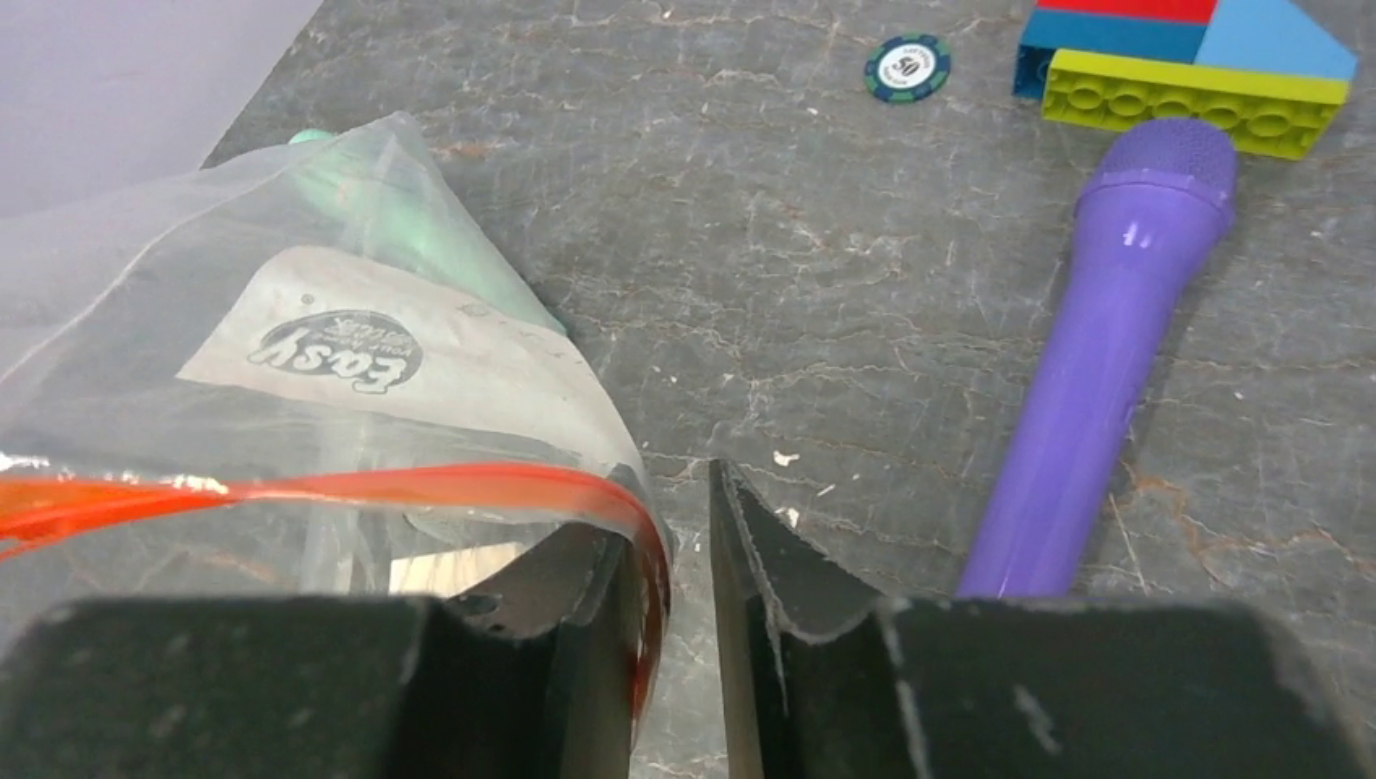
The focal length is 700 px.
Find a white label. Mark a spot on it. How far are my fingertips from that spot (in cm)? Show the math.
Where the fingertips would meet: at (677, 471), depth ≈ 15.0 cm
White label: at (909, 64), depth ≈ 33.8 cm
Ahead = object depth - fingertip depth = 33.8 - 15.0 = 18.8 cm
Right of the fingertips ≈ 11.1 cm
Down from the fingertips ≈ -17.6 cm
Total distance = √(ahead² + right² + down²) = √(18.8² + 11.1² + (-17.6)²) = 28.0 cm
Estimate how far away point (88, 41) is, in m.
0.50
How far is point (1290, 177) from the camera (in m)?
0.27
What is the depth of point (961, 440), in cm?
27.6
